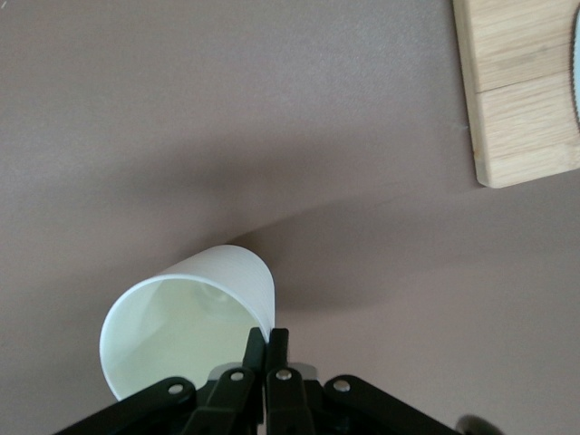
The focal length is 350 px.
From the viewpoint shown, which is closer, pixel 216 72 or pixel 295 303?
pixel 216 72

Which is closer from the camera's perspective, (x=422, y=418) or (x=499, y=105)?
(x=422, y=418)

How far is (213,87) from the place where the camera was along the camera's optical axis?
7.89 inches

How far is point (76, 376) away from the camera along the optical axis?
0.262 metres

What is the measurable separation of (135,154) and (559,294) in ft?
0.947

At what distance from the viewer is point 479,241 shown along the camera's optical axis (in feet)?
0.730

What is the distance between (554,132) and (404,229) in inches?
3.79

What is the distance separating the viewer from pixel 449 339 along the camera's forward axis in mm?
243

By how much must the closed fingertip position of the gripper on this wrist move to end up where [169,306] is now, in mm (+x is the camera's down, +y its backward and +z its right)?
(-10, -35, -59)

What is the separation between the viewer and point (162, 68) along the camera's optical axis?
7.80 inches

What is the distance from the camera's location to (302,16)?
0.620 ft

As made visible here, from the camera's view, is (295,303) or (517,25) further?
(295,303)

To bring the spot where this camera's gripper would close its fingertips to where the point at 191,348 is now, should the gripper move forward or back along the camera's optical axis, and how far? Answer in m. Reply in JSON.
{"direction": "forward", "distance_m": 0.034}

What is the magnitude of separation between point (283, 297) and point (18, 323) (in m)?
0.192

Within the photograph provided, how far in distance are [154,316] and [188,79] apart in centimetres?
13.3

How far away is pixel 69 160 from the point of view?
215 mm

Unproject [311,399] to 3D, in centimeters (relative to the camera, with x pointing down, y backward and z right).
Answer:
(5.7, -11.0, 0.6)

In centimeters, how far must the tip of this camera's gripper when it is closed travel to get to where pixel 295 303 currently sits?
7.6

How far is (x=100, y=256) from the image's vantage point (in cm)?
23.3

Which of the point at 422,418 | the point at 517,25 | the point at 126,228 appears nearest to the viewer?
the point at 422,418

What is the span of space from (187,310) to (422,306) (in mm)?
154

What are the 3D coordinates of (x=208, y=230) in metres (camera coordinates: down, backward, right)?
(0.008, -0.226, -0.054)

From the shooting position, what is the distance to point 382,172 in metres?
0.212

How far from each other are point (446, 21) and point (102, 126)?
20.4 cm

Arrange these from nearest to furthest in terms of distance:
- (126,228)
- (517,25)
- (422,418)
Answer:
(422,418) → (517,25) → (126,228)

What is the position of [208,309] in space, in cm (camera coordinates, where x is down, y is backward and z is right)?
(5.9, -22.8, -5.4)

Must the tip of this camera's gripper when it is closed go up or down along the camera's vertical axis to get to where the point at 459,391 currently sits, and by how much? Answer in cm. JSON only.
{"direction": "down", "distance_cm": 6.7}
